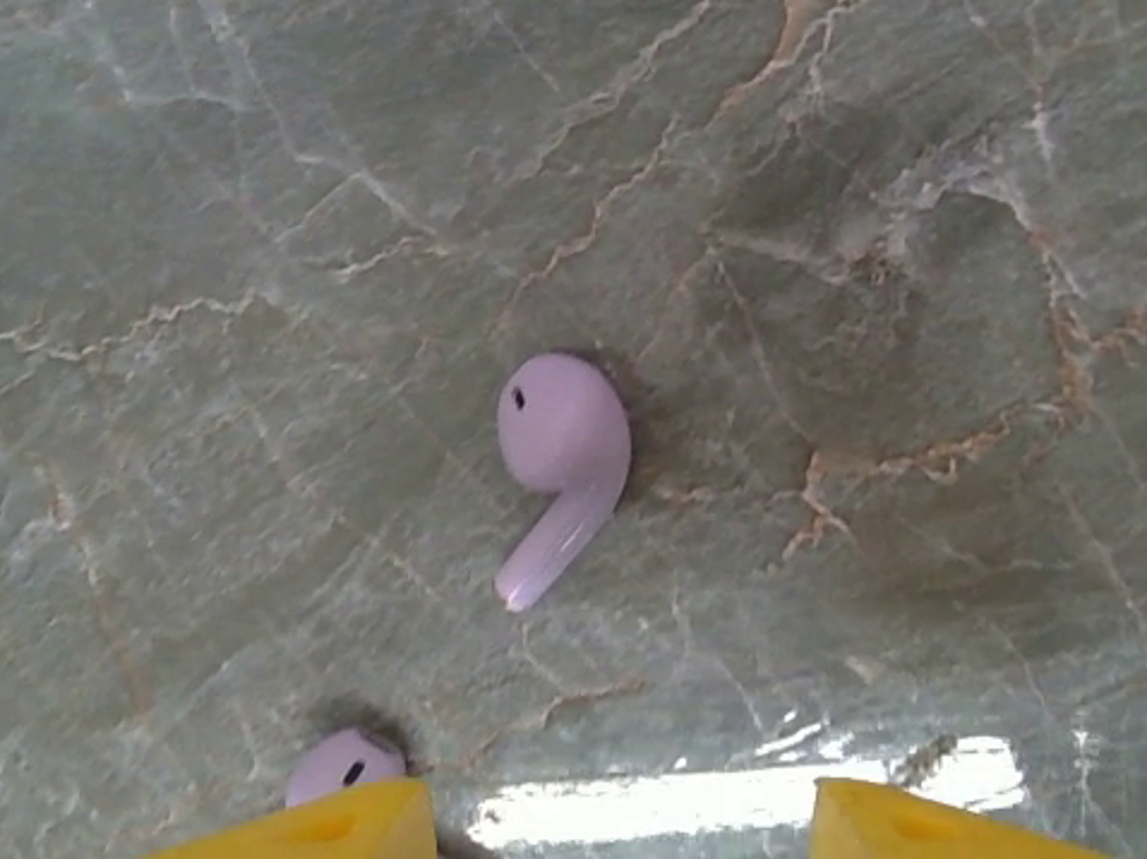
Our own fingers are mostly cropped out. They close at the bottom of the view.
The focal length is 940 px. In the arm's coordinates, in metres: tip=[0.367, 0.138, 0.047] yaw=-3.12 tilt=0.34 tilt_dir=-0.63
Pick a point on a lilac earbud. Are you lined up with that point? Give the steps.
Lilac earbud: pixel (565, 428)
Going straight down, the gripper lands at: (684, 683)
Offset right in the image ≈ -0.011 m
Offset up in the image ≈ 0.035 m
Image right, in the arm's axes = (cos(yaw), sin(yaw)) = (cos(-3.12), sin(-3.12)) = (-1.000, -0.022)
Image up, in the arm's axes = (-sin(yaw), cos(yaw)) = (0.022, -1.000)
Move = offset right × image right + offset up × image up = -0.011 × (-1.000, -0.022) + 0.035 × (0.022, -1.000) = (0.012, -0.035) m
Goal = tip + move = (0.367, 0.138) + (0.012, -0.035) = (0.379, 0.103) m
Length of the move = √(0.012² + (-0.035)²) = 0.037 m
Lined up (within 0.02 m)? 0.037 ≥ 0.02, so no
